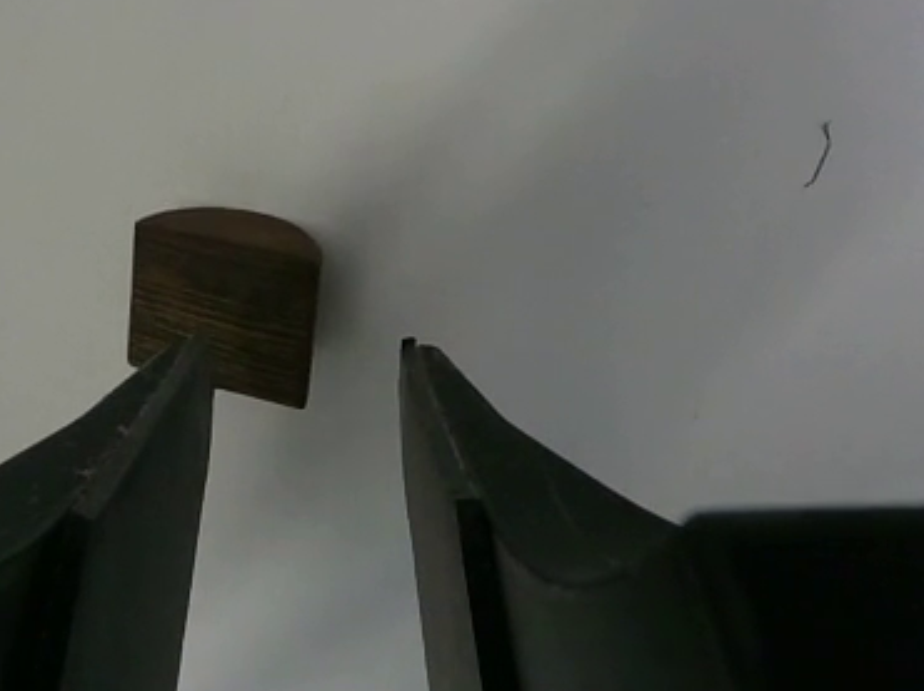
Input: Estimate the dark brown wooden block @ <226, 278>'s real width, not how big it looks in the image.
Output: Looks like 3.4cm.
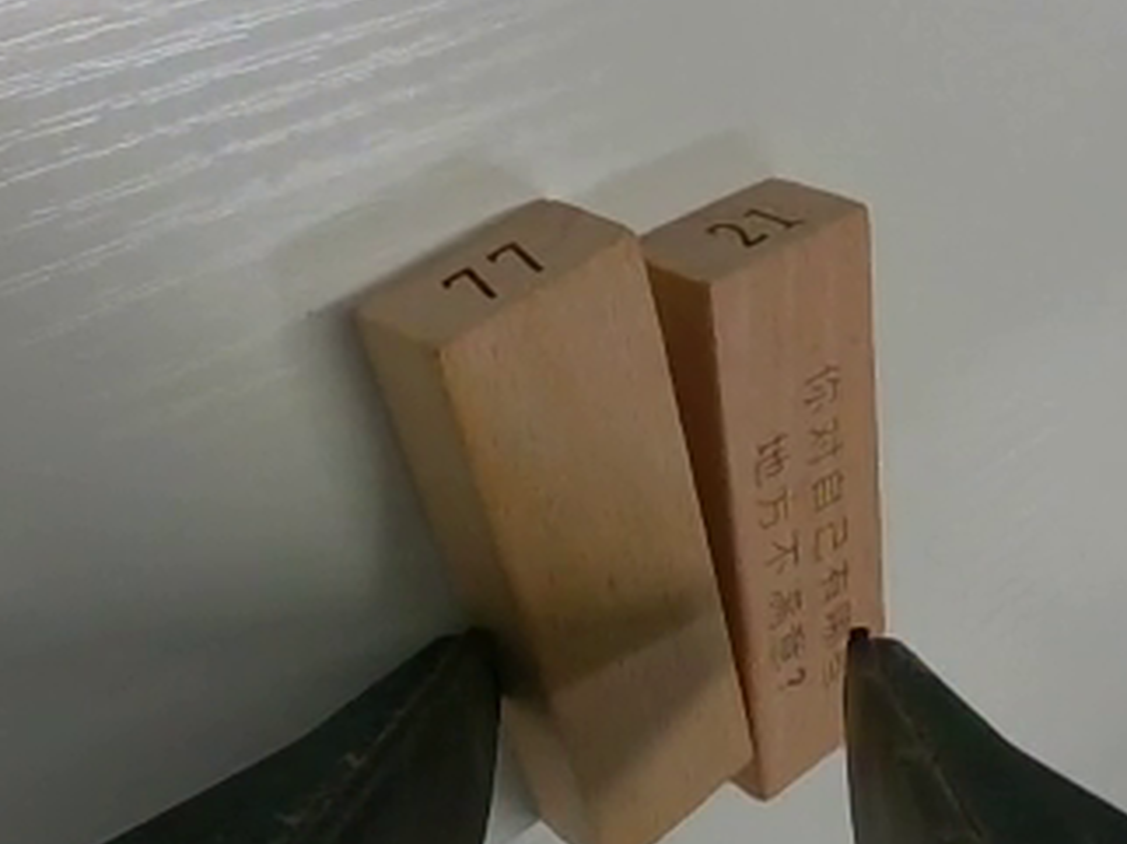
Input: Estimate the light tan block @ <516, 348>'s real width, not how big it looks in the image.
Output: Looks like 2.6cm.
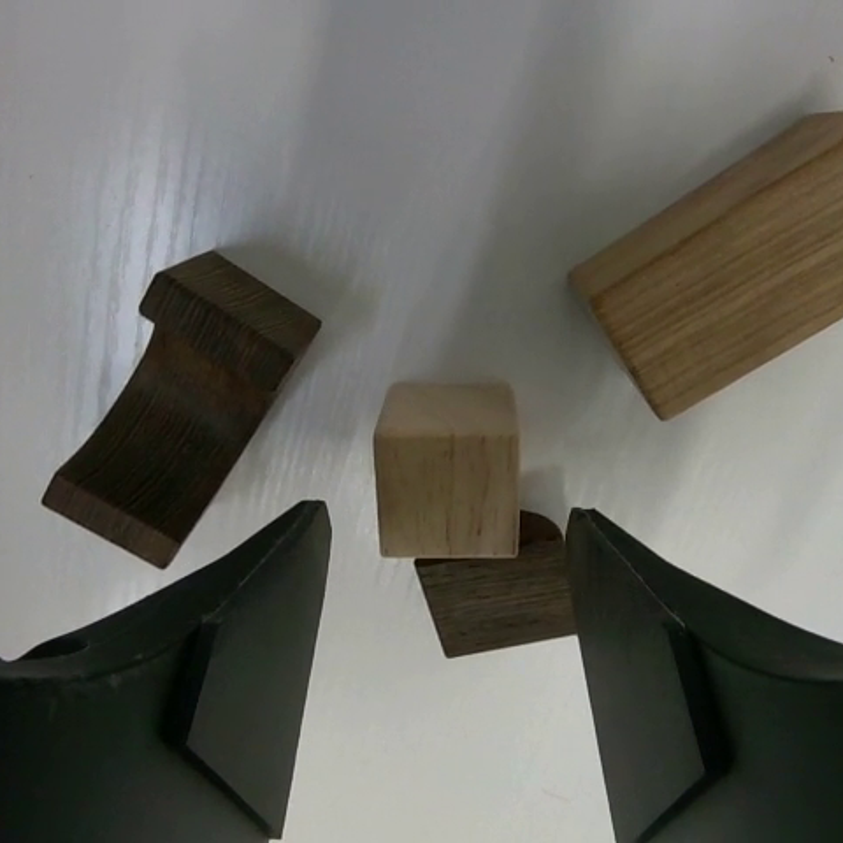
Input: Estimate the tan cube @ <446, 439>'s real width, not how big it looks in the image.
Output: Looks like 2.8cm.
